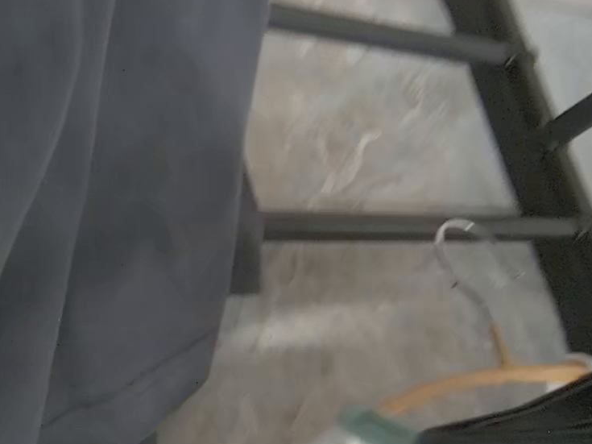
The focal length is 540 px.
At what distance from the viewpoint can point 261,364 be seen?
1.032 feet

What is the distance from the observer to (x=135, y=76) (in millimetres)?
178

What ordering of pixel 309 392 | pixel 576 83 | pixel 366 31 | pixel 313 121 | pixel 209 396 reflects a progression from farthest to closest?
pixel 576 83 → pixel 366 31 → pixel 313 121 → pixel 309 392 → pixel 209 396

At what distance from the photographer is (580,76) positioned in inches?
26.92

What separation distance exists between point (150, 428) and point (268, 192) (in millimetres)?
192

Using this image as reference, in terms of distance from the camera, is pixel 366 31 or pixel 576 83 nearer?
pixel 366 31

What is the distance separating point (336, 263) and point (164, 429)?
16.5cm

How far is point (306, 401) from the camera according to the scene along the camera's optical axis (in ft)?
1.05

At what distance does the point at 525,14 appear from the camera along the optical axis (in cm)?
68.1

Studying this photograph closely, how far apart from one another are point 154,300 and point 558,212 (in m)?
0.38

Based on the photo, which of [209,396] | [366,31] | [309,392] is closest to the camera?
[209,396]

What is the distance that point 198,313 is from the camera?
247 millimetres

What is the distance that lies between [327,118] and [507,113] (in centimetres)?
18.3

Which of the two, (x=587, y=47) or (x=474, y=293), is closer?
(x=474, y=293)

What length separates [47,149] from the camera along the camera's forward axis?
139 millimetres

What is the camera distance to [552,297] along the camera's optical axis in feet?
1.61

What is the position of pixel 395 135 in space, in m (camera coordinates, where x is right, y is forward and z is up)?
(0.071, 0.473, 0.059)

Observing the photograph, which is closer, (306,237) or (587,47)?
(306,237)

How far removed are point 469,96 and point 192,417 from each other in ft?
1.28

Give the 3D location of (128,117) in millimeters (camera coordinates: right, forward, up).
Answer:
(-58, 184, 33)

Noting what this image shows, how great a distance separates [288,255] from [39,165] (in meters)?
0.23

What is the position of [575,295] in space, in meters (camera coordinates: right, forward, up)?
(0.211, 0.481, -0.059)

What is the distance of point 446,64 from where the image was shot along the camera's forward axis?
55.0 cm
